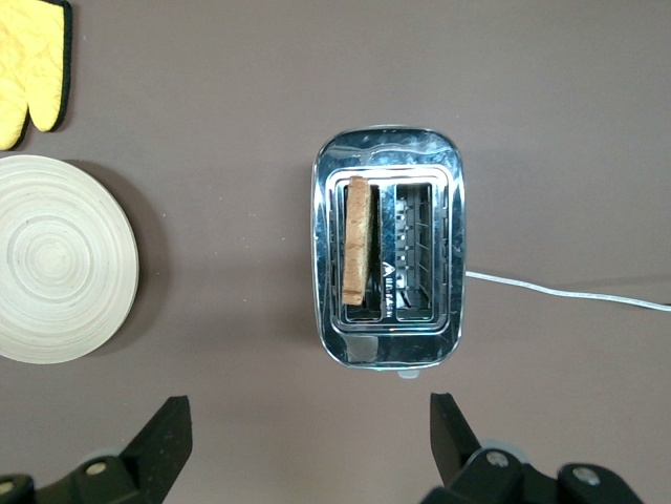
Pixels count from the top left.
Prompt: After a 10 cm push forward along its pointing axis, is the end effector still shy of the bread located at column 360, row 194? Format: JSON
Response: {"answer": true}

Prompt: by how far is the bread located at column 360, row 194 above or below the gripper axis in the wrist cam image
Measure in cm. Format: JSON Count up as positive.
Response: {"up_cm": 8.9}

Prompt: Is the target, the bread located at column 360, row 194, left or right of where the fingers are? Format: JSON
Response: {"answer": "right"}

